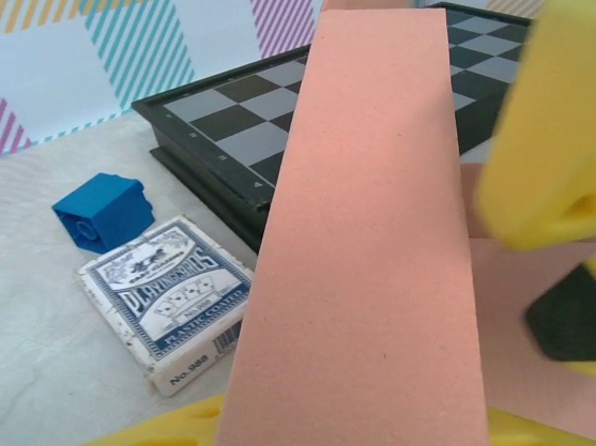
estimated width of the blue-white card pack: 6.3 cm
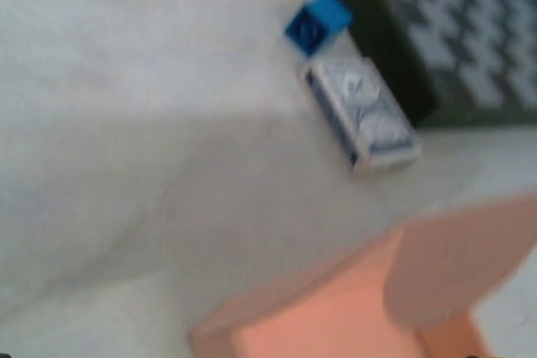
estimated width of the small blue cube: 3.4 cm
